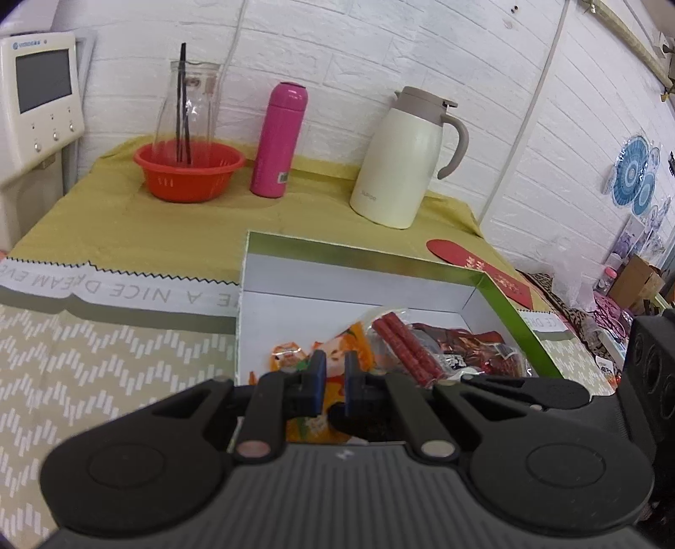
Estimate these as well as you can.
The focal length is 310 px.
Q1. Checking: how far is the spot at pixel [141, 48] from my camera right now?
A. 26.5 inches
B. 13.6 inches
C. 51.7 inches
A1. B

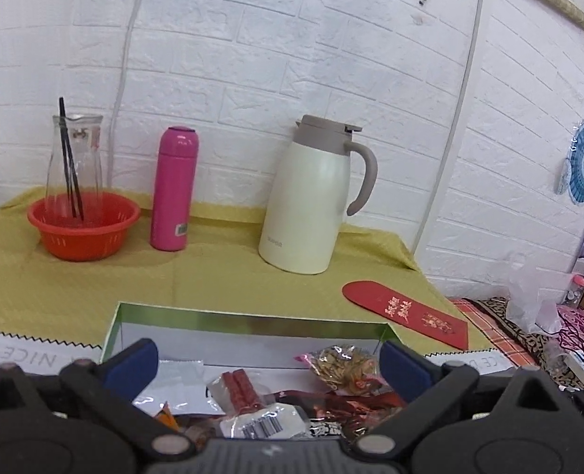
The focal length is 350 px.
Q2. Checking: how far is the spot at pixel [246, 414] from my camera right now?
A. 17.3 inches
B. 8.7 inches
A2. B

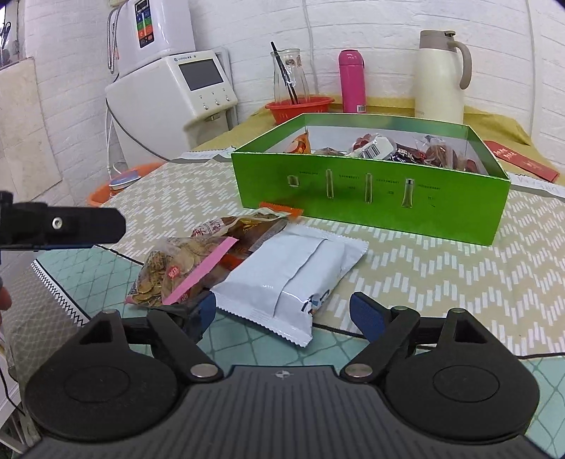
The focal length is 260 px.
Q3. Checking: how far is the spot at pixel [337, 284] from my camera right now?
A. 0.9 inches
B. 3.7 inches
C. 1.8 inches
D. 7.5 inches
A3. D

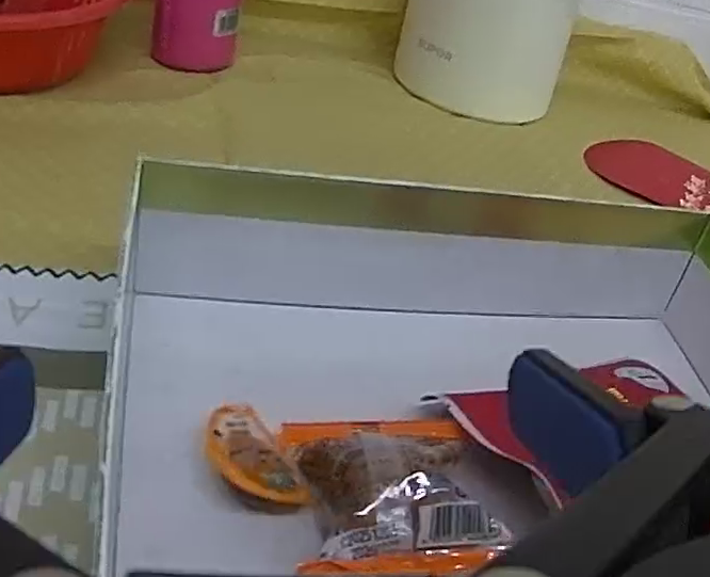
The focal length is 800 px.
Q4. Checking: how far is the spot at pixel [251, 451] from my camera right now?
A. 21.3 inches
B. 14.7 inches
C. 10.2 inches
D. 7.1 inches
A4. C

